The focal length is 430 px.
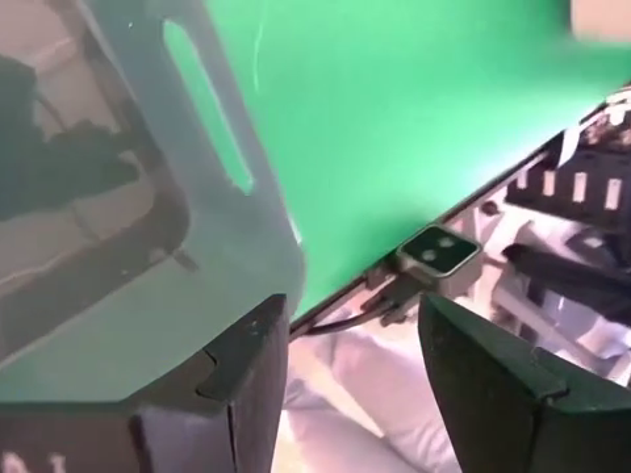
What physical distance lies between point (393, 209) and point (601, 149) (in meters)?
0.45

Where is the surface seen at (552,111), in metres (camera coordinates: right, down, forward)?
(0.205, -0.109, 0.369)

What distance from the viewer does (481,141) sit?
321mm

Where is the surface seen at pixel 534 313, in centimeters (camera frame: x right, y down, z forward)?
(56.5, 19.9, 109.6)

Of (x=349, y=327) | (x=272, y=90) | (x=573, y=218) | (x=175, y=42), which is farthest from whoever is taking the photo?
(x=573, y=218)

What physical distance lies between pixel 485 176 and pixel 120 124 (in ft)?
0.89

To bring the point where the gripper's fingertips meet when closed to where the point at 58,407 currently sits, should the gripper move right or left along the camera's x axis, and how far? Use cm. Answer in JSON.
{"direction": "left", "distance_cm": 3.0}

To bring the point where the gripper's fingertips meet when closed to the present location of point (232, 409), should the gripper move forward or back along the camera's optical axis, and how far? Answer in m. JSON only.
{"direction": "back", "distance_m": 0.052}

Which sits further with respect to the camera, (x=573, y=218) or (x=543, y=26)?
(x=573, y=218)

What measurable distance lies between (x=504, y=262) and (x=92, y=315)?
1132mm

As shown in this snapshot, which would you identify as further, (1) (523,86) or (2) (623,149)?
(2) (623,149)

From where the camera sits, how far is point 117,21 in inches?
6.24

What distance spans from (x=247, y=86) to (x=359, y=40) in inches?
2.84

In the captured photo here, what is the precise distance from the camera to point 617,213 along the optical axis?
1.894 feet

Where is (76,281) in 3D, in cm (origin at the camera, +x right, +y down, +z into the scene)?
(-10.1, 1.9, 17.8)

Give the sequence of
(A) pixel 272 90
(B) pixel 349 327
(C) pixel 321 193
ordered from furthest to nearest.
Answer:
(B) pixel 349 327, (C) pixel 321 193, (A) pixel 272 90

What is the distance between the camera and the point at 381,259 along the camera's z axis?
28.8 centimetres

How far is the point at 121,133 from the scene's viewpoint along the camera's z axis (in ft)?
0.56

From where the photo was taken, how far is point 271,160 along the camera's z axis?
216 mm

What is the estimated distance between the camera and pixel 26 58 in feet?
0.48

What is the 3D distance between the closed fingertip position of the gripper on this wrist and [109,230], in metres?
0.12

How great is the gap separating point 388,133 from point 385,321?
11.6 cm

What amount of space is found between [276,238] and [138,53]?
0.313ft

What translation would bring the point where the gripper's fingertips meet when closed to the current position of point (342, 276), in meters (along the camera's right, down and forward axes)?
(0.008, 0.005, 0.160)

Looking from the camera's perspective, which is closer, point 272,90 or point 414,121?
point 272,90

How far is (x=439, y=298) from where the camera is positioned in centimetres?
9.8

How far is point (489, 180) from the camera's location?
342mm
